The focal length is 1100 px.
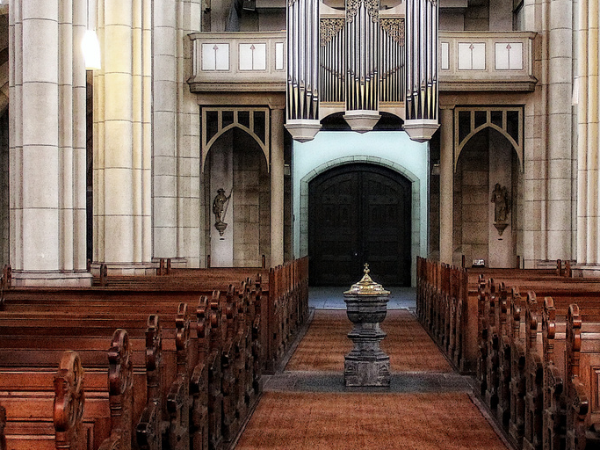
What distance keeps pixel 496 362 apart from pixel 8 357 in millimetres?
5419

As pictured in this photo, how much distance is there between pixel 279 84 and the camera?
20769 millimetres

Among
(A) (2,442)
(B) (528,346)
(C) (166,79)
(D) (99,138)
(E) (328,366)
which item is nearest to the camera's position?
(A) (2,442)

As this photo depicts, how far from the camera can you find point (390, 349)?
14867 mm

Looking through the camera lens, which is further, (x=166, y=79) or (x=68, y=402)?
(x=166, y=79)

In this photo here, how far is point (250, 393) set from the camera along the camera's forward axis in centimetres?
1049

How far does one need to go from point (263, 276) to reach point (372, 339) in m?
1.83

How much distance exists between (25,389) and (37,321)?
97.5 inches

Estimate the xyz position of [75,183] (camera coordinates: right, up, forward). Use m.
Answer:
(-2.56, 0.48, 12.72)

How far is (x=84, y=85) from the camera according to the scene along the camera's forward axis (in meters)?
12.9

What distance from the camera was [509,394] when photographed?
29.6ft

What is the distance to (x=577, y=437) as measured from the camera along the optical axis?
249 inches

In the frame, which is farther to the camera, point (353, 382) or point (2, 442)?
point (353, 382)

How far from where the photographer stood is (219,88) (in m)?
20.9

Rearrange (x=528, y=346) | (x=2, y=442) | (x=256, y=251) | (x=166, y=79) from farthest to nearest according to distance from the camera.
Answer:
(x=256, y=251)
(x=166, y=79)
(x=528, y=346)
(x=2, y=442)

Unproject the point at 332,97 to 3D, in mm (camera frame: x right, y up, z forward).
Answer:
(599, 2338, 20194)

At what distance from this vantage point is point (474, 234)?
2381 centimetres

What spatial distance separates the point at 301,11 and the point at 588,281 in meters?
8.38

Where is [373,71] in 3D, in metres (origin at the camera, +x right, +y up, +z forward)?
(1.35, 2.81, 20.06)

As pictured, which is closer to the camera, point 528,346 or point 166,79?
point 528,346

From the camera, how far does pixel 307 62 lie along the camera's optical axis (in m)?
20.1

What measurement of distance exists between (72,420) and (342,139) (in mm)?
21733

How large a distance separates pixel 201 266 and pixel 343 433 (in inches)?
523
